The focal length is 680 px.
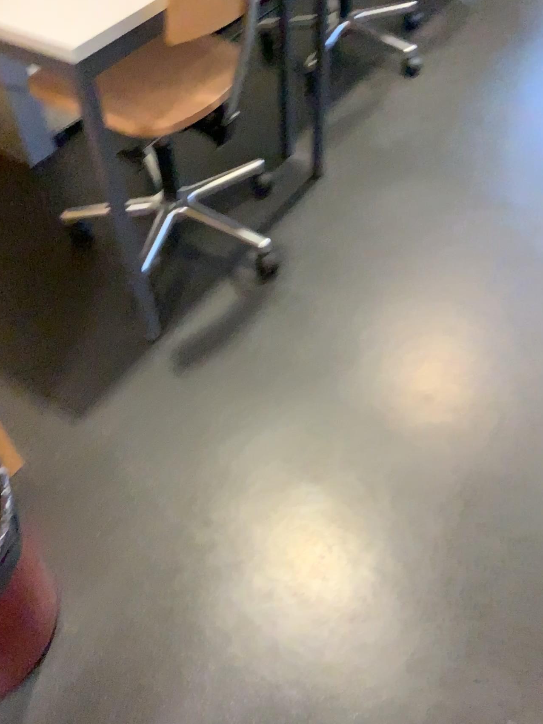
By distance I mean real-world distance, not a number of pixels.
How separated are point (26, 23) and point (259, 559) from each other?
1.05m

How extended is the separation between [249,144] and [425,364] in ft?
3.30

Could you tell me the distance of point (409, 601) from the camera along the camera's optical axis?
1231 mm

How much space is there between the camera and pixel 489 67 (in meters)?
2.40

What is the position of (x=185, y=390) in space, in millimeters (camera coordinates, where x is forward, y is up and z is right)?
(1554, -65, -197)

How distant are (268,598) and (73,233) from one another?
119 centimetres

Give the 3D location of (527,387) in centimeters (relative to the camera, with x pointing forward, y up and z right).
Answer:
(151, -6, 57)

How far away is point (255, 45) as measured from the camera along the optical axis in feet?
6.38

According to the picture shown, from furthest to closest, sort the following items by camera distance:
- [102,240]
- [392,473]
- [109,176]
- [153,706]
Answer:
1. [109,176]
2. [102,240]
3. [392,473]
4. [153,706]

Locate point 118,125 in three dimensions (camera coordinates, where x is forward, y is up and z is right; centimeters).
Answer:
(140, 49, -32)

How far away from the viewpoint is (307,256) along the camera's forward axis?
5.97 feet

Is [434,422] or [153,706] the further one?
[434,422]

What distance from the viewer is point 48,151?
6.92 ft

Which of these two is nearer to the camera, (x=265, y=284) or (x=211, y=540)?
(x=211, y=540)

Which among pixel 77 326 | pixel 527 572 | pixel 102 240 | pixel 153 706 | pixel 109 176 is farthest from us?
pixel 109 176

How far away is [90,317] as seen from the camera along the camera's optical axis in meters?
1.71

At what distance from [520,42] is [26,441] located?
2.25 m

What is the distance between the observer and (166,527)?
1341 mm

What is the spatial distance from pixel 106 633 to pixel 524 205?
5.03ft

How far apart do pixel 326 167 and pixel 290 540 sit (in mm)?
1216

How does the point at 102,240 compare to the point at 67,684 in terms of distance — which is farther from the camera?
the point at 102,240

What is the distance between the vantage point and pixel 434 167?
2.04 m

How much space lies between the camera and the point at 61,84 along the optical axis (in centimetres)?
192
